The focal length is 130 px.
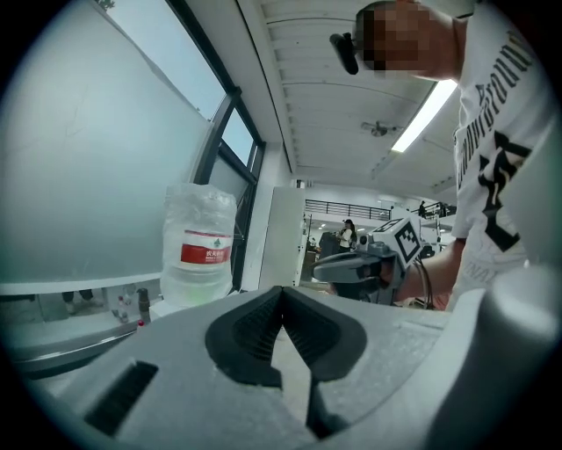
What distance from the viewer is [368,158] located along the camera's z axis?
7.245 ft

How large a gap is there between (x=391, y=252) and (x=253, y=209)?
174.1 cm

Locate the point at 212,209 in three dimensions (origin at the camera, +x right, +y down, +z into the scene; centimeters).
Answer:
(-22.3, -4.3, 40.8)

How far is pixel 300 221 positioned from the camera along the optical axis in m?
1.682

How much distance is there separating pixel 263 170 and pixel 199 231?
169.6cm

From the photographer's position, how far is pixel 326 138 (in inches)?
78.25

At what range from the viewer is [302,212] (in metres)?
1.694

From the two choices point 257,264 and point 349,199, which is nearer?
point 257,264

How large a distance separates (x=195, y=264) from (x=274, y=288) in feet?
1.262

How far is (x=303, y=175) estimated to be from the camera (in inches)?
121.25

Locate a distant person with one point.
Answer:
[347,233]

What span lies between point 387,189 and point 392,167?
754 mm

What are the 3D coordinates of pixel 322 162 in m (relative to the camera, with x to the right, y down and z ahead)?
(0.931, -1.342, 2.721)

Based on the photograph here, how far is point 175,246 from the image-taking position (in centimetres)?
34.9

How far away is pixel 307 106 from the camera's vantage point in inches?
56.36

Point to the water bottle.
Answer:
(199, 246)

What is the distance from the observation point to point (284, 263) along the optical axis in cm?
163.7

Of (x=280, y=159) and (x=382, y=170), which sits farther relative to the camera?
(x=382, y=170)
